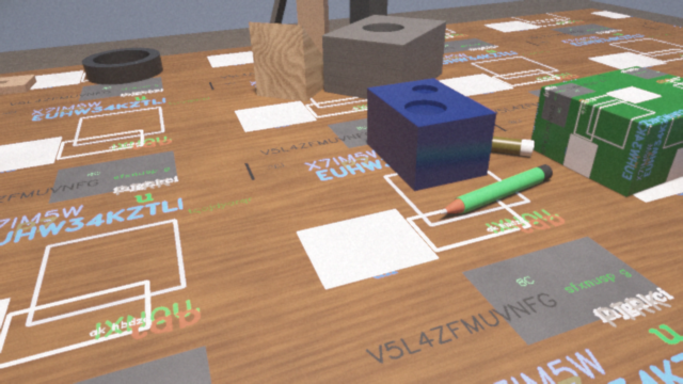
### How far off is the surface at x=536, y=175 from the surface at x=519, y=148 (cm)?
5.4

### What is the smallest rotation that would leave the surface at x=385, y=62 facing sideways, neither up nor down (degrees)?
0

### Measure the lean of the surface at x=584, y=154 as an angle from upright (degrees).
0

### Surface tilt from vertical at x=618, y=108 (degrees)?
88

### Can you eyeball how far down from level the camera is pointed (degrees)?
31

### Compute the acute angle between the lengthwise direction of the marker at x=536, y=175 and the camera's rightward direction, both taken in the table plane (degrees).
31

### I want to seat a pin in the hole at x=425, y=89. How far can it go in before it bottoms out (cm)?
0.5

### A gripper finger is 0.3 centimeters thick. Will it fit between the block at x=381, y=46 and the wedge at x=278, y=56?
yes

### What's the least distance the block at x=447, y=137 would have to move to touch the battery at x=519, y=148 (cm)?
1.6

